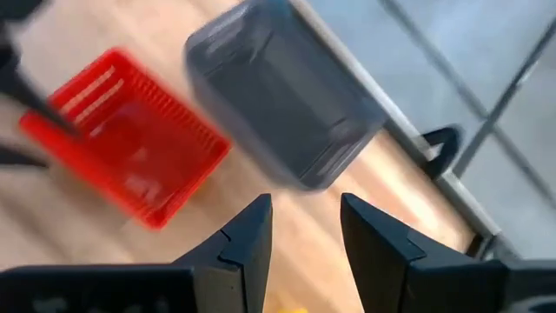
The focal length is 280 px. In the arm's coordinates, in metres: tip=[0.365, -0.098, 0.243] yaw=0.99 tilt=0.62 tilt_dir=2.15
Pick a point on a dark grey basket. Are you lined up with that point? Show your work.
Dark grey basket: pixel (278, 96)
Where the gripper would land if it went straight down: (234, 211)
Error right in the image ≈ 0.056 m
Error up in the image ≈ 0.159 m
Image right, in the arm's axes = (cos(yaw), sin(yaw)) = (cos(0.99), sin(0.99)) = (0.549, 0.836)
Image up, in the arm's axes = (-sin(yaw), cos(yaw)) = (-0.836, 0.549)
Move = error right × image right + error up × image up = 0.056 × (0.549, 0.836) + 0.159 × (-0.836, 0.549) = (-0.102, 0.134) m
New position = tip + move = (0.365, -0.098) + (-0.102, 0.134) = (0.263, 0.036) m
Length of the move = √((-0.102)² + 0.134²) = 0.168 m
Lined up (within 0.02 m)? 0.168 ≥ 0.02, so no
